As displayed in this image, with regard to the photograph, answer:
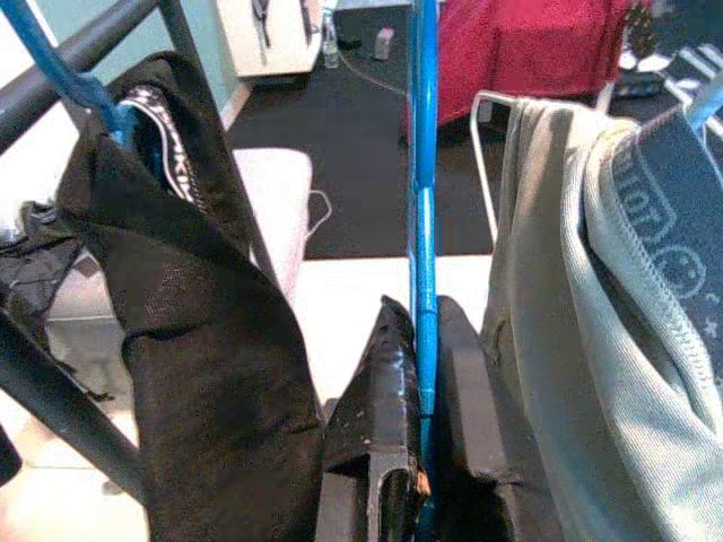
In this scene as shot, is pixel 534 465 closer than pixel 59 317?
Yes

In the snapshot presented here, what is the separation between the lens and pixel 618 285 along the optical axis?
128 mm

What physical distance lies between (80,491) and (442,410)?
1053 mm

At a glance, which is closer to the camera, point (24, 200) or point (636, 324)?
point (636, 324)

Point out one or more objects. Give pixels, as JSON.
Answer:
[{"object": "blue hanger", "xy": [419, 169]}]

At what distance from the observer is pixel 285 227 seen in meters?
0.895

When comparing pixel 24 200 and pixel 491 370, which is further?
pixel 24 200

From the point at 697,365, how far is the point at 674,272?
24 mm

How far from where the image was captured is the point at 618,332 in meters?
0.125

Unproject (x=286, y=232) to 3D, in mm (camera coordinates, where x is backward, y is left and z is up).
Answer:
(-891, 150, 72)

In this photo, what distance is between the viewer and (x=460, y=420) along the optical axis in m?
0.066

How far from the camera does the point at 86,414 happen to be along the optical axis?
206 mm

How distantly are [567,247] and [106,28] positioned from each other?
0.309 m

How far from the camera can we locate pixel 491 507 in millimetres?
58

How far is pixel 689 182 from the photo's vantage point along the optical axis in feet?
0.382

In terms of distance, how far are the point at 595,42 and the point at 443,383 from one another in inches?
57.58

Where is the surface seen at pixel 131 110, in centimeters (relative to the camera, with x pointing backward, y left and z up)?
(-20.6, 10.5, 7.2)

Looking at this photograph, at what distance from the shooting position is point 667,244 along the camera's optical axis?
119 mm
